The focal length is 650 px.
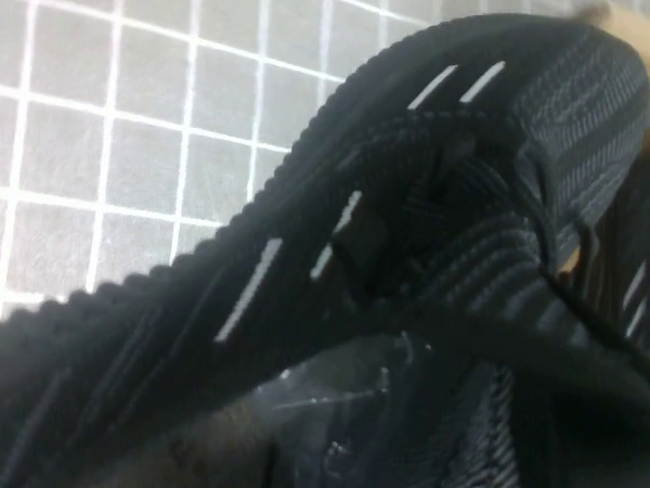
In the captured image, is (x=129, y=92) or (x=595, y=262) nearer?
(x=129, y=92)

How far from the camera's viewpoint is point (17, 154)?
308mm

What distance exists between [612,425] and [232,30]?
0.323 m

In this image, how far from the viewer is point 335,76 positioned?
0.397m

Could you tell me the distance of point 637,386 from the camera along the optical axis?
96mm

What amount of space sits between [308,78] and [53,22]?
5.50 inches

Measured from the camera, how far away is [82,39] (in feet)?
1.065

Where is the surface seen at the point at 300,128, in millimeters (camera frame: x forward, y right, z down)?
(384, -14, -68)

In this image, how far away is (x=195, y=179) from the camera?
350mm

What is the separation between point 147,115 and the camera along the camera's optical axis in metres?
0.339

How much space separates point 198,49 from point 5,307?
0.165 meters

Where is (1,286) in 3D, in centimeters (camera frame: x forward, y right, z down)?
(30.2, -15.0, 2.0)

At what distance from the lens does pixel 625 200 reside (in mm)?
448

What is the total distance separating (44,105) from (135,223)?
7.0 cm

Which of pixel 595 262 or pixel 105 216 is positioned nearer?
pixel 105 216

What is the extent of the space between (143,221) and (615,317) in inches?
11.77

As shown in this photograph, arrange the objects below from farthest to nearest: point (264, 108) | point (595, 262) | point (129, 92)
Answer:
point (595, 262)
point (264, 108)
point (129, 92)

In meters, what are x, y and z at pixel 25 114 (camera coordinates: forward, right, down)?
(0.310, -0.141, -0.061)

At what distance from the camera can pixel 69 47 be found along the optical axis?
1.055 feet

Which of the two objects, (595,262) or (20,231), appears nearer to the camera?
(20,231)

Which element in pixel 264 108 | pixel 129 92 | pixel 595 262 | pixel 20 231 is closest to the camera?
pixel 20 231

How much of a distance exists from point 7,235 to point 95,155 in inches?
2.23

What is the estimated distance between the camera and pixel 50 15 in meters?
0.318
